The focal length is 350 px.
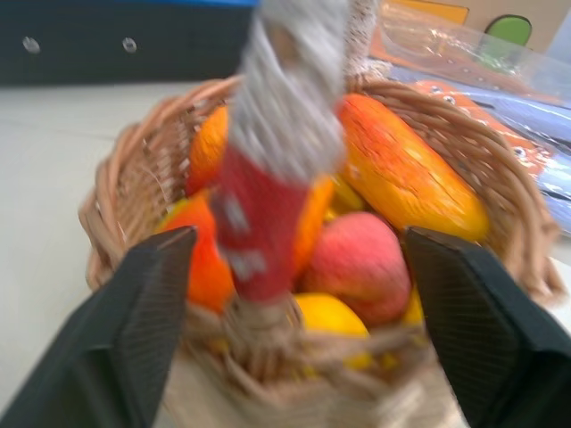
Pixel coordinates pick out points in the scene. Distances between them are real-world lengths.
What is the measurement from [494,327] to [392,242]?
0.342 ft

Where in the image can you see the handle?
(260, 222)

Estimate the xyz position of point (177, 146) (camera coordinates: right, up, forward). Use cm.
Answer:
(-5.9, 3.9, 20.4)

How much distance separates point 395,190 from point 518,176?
59 millimetres

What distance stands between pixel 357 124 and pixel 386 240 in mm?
75

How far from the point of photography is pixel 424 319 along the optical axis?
0.293ft

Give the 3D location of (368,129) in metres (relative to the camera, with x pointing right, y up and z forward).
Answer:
(0.050, 0.047, 0.198)

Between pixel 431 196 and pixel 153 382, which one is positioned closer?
pixel 153 382

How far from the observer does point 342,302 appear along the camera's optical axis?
0.155m

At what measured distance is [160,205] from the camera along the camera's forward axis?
0.196m

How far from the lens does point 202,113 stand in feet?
0.694

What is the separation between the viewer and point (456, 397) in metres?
0.074

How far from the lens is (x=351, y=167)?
200mm

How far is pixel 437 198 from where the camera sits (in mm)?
178

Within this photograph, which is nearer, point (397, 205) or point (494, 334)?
point (494, 334)

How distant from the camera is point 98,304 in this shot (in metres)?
0.064

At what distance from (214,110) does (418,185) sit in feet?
0.412
